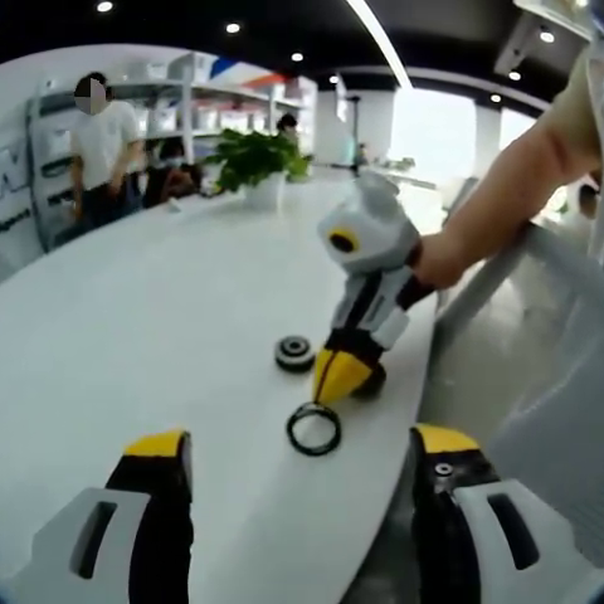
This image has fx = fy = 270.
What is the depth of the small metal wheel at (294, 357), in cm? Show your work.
True size ≈ 3.9 cm
Edges: (294, 336), (294, 373)
Size in pixels = 373 - 336 = 37 px
Distance from the camera = focal length · true size / size in pixels = 270 · 3.9 / 37 = 28.5 cm
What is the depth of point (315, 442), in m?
0.205
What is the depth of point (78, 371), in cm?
25.4
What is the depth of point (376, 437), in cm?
20.6
